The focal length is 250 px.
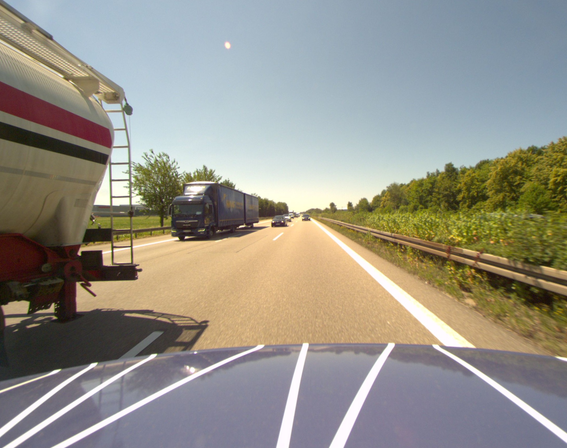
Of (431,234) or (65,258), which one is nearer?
(65,258)

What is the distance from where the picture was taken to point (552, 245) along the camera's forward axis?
3.15 m

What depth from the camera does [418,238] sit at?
6.89m

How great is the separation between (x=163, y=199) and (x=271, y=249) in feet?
88.0

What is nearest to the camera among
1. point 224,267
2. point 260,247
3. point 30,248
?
point 30,248

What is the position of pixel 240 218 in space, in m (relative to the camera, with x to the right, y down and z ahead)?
(-4.07, -0.53, 25.47)

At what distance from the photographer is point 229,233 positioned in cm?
2402

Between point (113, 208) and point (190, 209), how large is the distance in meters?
14.4

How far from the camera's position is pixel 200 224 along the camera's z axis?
17063 mm

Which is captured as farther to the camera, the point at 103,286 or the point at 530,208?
the point at 530,208

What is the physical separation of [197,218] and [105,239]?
13.2 m

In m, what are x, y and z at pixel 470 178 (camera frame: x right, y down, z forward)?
(43.05, -10.32, 54.12)

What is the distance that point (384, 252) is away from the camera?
31.0 feet

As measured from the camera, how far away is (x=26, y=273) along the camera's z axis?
3350mm

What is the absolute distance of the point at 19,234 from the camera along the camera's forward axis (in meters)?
3.12

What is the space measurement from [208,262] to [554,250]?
29.7ft

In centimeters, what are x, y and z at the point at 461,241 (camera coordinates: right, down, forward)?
(377, 36, 501)

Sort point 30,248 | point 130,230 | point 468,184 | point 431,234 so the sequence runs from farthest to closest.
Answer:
point 468,184 → point 431,234 → point 130,230 → point 30,248

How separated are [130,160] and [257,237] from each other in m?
14.7

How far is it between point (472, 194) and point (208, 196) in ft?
195

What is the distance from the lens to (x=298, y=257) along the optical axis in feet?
31.9

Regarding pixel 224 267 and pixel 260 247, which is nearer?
pixel 224 267

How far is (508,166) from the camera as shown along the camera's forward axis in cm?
4387
